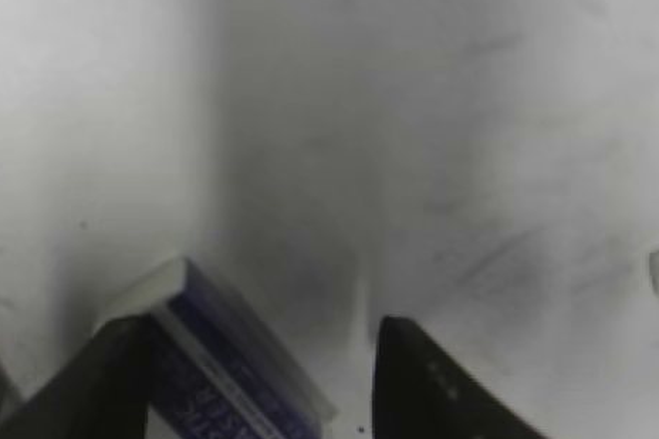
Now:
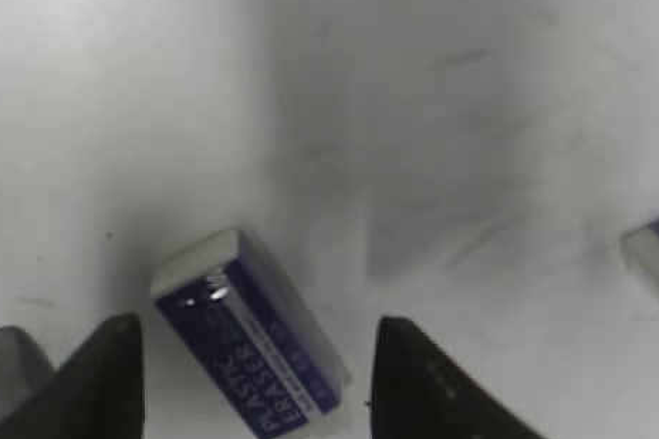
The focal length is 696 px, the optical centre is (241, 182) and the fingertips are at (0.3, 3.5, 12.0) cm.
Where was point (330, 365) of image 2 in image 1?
[306, 402]
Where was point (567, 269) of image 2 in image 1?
[589, 293]
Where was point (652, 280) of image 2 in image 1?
out of view
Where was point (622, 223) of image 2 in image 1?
[651, 241]
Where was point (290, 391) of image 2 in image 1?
[262, 435]
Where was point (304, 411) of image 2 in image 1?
out of view
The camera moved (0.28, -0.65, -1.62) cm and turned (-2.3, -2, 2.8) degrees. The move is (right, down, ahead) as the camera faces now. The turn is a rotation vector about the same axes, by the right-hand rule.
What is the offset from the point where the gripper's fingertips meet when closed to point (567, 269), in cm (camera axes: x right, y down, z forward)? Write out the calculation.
In image 1: (589, 293)
Lens distortion: small
Corrected for the turn = (589, 293) rotated by (2.3, 2, -2.8) degrees = (622, 248)
Disparity in x = 622 - 567 = 55 px
Pixels from centre = 622 - 241 = 381 px
Depth = (focal length * move right - pixels from centre * move ahead) / disparity = (696 * 0.28 - 381 * (-1.62)) / 55 = (194.88 - (-617.22)) / 55 = 812.1 / 55 = 14.8 cm
Right of the camera = (x - centre x) * depth / focal length = (567 - 241) * 14.8 / 696 = 6.9 cm
Down from the camera = (y - centre y) * depth / focal length = (269 - 182) * 14.8 / 696 = 1.9 cm
From the fingertips = (right, down, depth) - fingertips = (6.9, 1.9, 14.8) - (0.3, 3.5, 12.0) = (6.6, -1.6, 2.8) cm
Between the fingers? no
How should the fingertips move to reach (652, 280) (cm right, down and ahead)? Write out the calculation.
In image 1: out of view, so can't triangulate
Depth by eye ≈ 13.8 cm
Right of the camera ≈ 8.0 cm
Down from the camera ≈ 1.9 cm
From the fingertips = (right, down, depth) - fingertips = (8.0, 1.9, 13.8) - (0.3, 3.5, 12.0) = (7.7, -1.6, 1.8) cm
Between the fingers? no
